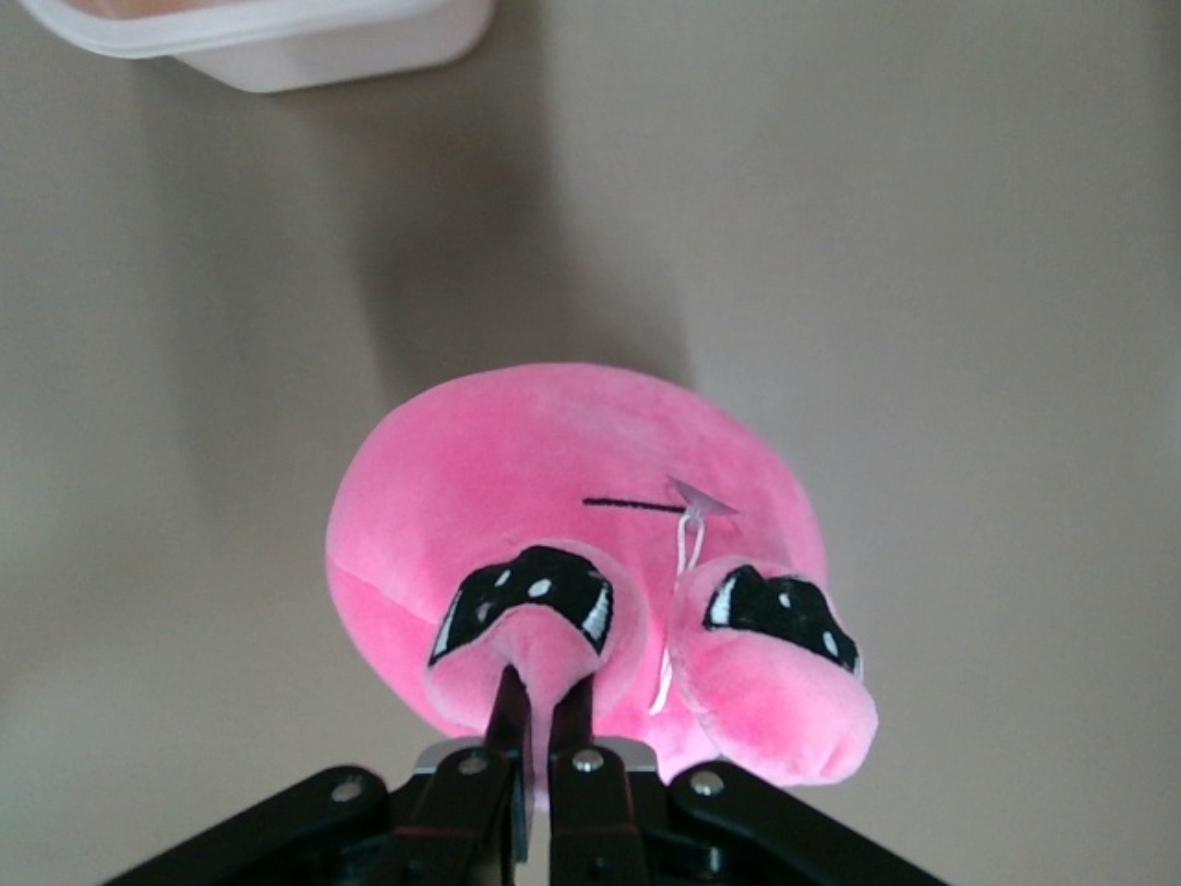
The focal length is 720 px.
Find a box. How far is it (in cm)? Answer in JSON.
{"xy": [255, 45], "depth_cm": 35.9}
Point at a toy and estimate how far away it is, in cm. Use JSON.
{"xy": [560, 521], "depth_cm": 20.0}
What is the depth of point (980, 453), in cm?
48.8
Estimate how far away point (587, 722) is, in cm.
13.6
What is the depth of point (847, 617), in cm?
50.7
